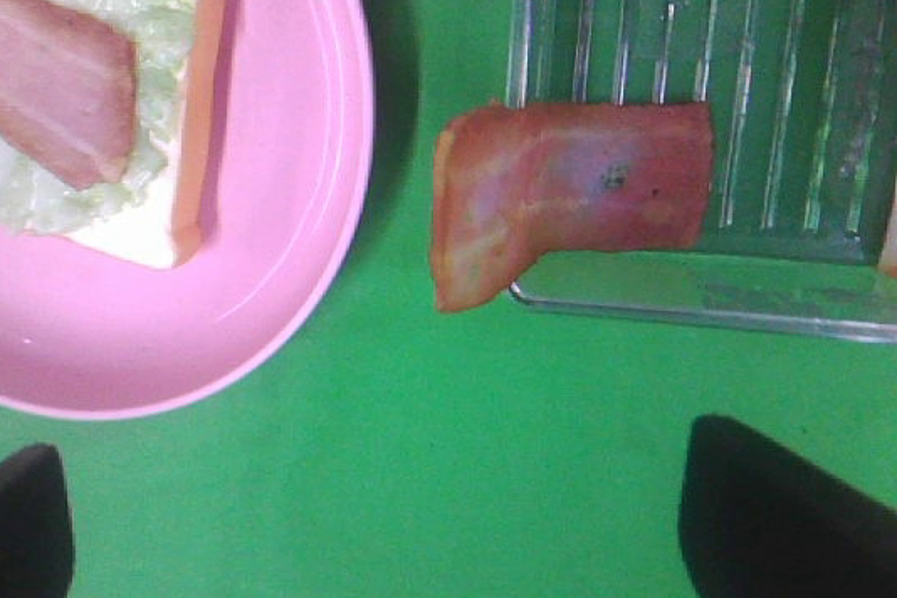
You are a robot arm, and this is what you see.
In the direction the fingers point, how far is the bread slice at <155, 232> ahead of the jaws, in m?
around 0.148m

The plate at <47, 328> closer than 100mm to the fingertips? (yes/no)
no

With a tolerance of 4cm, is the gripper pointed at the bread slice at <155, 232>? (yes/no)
no

